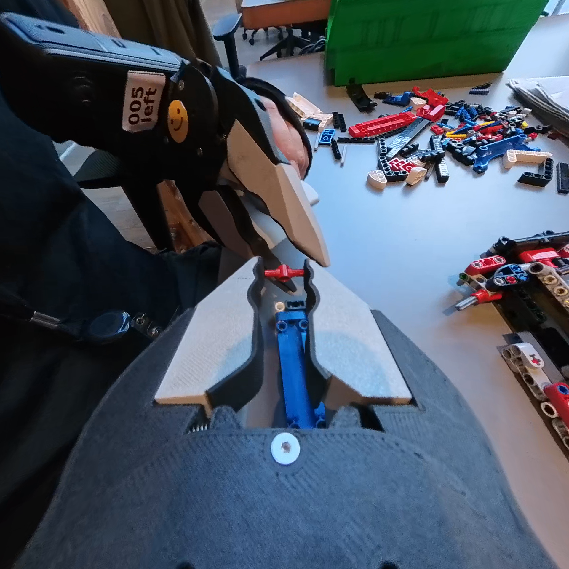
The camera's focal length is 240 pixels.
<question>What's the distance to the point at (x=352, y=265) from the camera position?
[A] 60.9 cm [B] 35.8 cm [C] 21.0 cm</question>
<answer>C</answer>
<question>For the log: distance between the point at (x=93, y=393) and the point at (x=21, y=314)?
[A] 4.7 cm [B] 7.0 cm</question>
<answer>B</answer>
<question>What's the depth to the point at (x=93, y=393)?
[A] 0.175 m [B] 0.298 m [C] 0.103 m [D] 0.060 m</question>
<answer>A</answer>
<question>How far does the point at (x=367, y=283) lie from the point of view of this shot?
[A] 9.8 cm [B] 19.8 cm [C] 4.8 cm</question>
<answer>B</answer>
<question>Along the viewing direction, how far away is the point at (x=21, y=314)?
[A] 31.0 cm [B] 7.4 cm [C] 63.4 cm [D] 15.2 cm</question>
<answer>D</answer>
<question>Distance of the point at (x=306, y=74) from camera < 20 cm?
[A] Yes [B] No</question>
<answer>B</answer>
